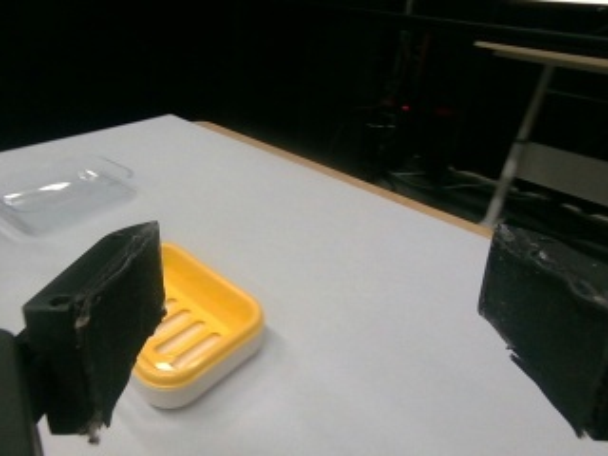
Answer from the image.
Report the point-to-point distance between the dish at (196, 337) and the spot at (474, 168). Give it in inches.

The actual distance between the dish at (196, 337) and the spot at (474, 168) is close to 79.3 inches.

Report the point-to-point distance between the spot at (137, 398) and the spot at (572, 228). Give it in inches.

The actual distance between the spot at (137, 398) and the spot at (572, 228) is close to 83.7 inches.

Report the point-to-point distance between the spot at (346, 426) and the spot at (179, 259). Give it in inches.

The actual distance between the spot at (346, 426) and the spot at (179, 259) is close to 7.0 inches.

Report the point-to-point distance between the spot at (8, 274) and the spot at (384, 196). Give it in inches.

The actual distance between the spot at (8, 274) and the spot at (384, 196) is close to 16.9 inches.

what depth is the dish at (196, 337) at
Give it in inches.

In this image, the depth of the dish at (196, 337) is roughly 11.6 inches.

